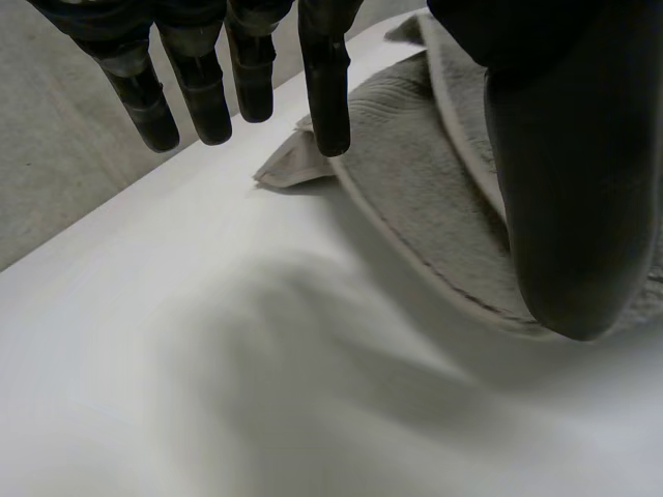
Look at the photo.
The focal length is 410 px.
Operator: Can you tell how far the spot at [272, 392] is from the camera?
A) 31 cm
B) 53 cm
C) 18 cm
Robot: C
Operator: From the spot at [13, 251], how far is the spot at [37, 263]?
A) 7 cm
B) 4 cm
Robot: A
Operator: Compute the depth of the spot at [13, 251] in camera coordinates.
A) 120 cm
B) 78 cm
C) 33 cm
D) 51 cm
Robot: D
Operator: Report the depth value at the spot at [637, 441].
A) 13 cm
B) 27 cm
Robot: A
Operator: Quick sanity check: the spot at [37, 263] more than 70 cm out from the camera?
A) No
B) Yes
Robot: A
